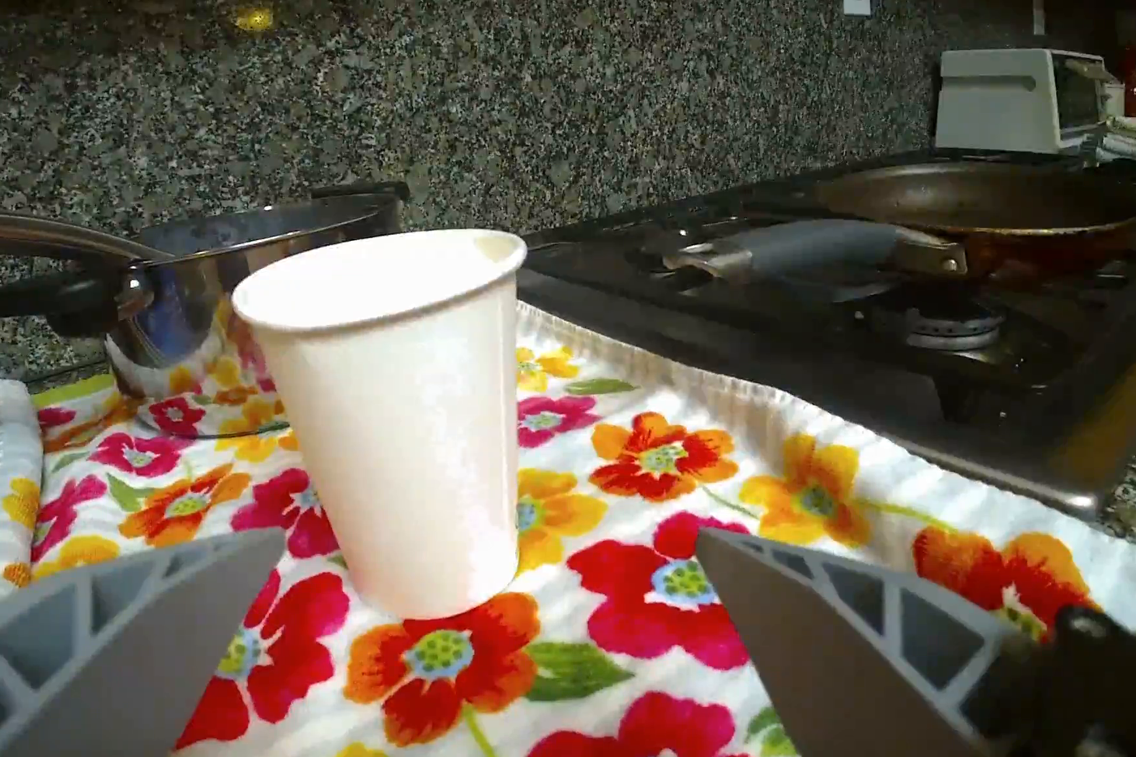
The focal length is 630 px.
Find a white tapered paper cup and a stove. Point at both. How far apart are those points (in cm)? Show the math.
White tapered paper cup: pixel (386, 339), depth ~ 14.9 cm
Stove: pixel (1025, 379), depth ~ 23.0 cm
Gap across the image ~ 24.2 cm
Depth gap = 23.0 - 14.9 = 8.1 cm
Distance = sqrt(gap across the image**2 + depth gap**2) = sqrt(24.2**2 + 8.1**2) = 25.5 cm
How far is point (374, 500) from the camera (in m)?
0.17
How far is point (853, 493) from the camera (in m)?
0.20
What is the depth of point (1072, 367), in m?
0.23
